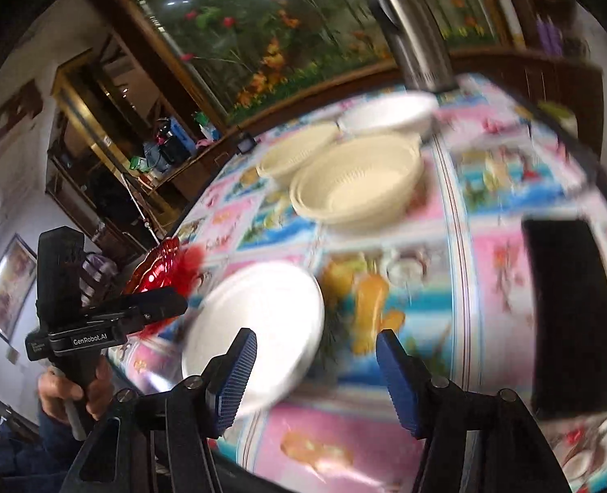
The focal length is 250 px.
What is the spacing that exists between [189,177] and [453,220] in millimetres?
1893

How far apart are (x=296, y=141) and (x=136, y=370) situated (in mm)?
476

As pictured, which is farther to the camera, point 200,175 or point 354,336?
point 200,175

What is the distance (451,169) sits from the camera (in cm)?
24.7

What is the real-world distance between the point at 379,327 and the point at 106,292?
365.6 centimetres

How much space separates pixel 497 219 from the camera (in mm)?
176

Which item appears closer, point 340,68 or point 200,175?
point 340,68

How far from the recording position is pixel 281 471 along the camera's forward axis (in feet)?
0.41

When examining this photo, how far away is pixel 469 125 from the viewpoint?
0.29m

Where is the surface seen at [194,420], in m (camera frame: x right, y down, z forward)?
(-0.033, 0.050, 0.055)

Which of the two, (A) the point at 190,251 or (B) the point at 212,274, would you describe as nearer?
(B) the point at 212,274

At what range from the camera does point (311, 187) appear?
30.0 centimetres

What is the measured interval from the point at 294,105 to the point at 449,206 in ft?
4.46

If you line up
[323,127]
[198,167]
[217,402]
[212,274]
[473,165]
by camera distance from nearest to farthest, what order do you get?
[217,402], [473,165], [212,274], [323,127], [198,167]

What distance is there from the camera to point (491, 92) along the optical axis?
0.34 metres

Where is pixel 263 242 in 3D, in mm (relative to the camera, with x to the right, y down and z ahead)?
(-54, -6, 332)

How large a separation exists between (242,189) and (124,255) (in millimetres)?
4181

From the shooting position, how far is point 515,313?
0.403ft

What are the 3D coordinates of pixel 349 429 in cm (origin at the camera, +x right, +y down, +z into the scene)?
(2.9, 11.9, 13.0)

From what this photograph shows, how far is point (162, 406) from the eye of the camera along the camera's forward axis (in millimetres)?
62

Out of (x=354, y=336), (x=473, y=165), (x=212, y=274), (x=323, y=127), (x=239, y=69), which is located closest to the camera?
(x=354, y=336)

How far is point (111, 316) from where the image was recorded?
14.2 centimetres

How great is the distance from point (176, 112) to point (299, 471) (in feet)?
6.51
